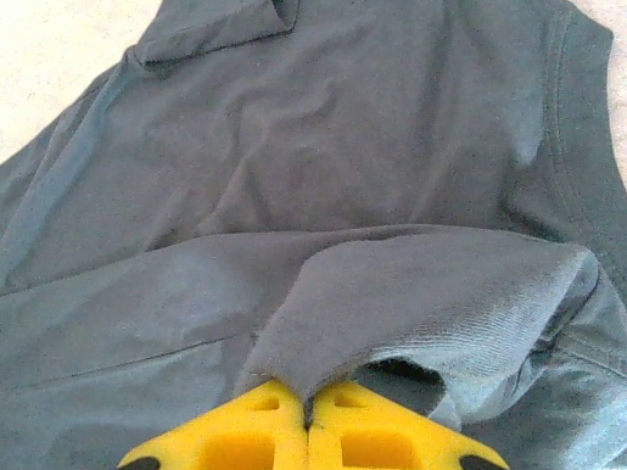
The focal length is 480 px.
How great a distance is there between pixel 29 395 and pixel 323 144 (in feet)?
0.937

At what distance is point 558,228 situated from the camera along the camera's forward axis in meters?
0.264

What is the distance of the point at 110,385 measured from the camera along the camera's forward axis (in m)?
0.330

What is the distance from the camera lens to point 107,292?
0.341m

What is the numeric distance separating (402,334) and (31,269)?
0.377 metres

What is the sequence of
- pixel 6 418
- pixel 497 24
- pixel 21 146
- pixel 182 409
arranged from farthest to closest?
pixel 21 146, pixel 6 418, pixel 182 409, pixel 497 24

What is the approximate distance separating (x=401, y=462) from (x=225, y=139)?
291mm

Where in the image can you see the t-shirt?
(427, 284)

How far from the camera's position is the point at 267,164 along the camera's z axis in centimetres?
32.3

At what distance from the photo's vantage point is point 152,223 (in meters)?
0.348

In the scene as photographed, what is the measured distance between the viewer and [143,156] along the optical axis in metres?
0.356

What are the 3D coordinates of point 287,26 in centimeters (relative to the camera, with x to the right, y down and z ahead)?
(-1.8, -14.4, 32.6)

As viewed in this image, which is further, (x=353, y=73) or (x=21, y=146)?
(x=21, y=146)

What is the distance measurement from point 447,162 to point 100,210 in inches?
10.17

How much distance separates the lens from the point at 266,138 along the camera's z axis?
325 mm

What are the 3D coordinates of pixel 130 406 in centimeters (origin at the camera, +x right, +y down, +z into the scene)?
(-12.5, 11.7, 32.4)

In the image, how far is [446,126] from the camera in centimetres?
28.8
